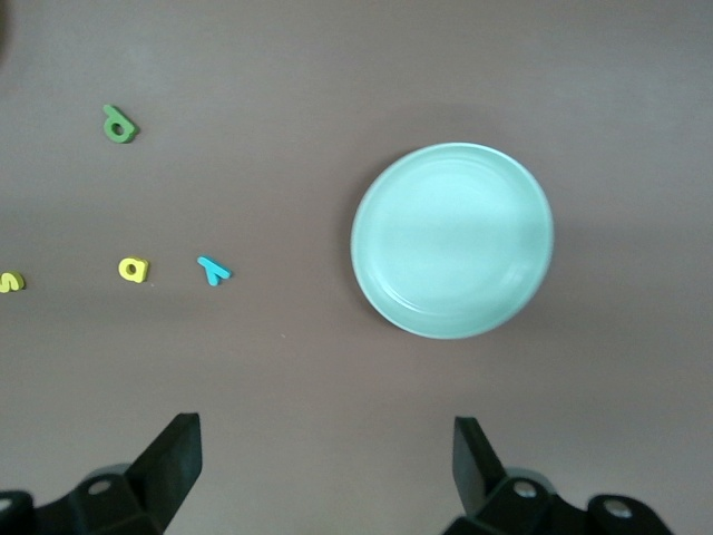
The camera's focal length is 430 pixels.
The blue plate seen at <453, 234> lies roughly 31.3 cm from the fingertips.
